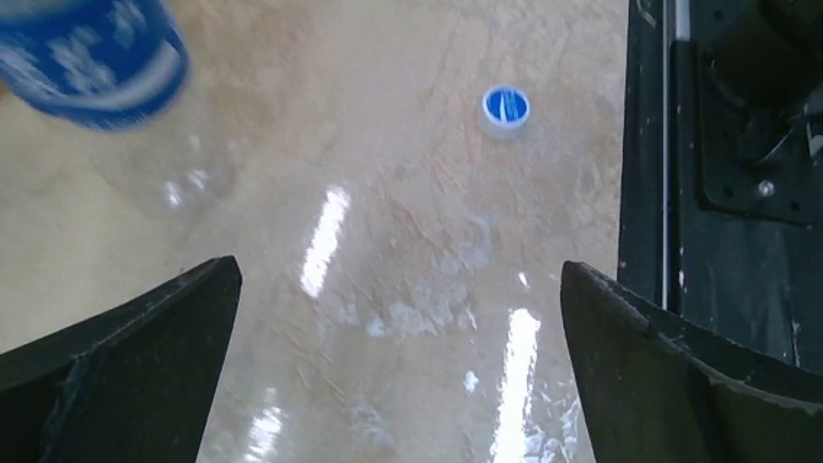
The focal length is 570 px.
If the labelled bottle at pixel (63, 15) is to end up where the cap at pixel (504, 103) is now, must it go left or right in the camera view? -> right
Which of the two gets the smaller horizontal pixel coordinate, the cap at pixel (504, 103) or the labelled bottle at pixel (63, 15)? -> the labelled bottle
